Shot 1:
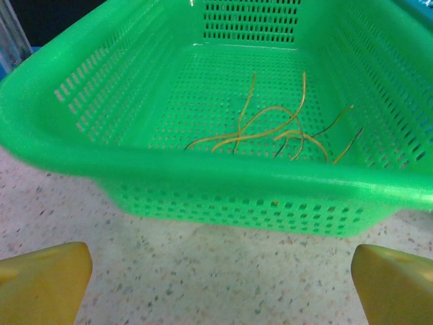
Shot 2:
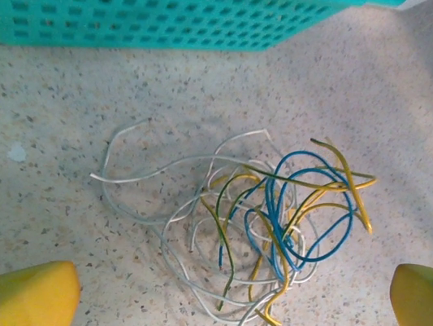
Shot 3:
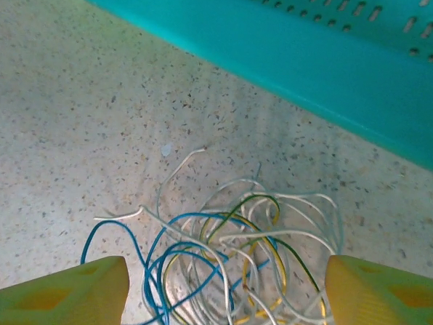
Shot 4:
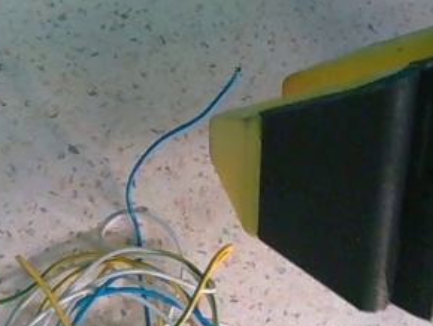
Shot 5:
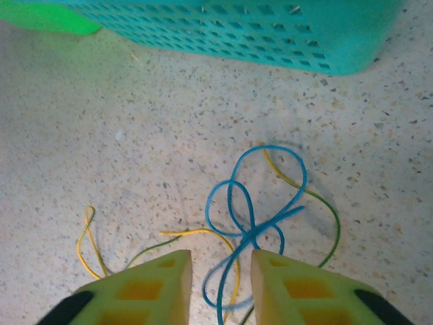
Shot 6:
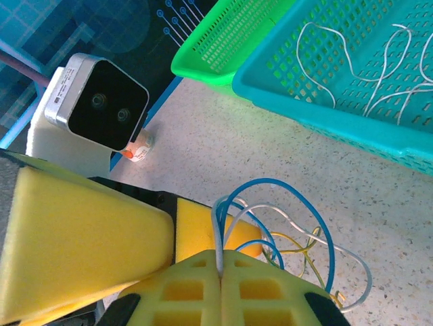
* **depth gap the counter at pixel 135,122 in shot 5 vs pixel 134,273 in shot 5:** 15 centimeters
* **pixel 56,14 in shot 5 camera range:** 25 centimeters
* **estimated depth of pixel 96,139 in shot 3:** 21 centimeters
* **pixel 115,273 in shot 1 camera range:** 16 centimeters
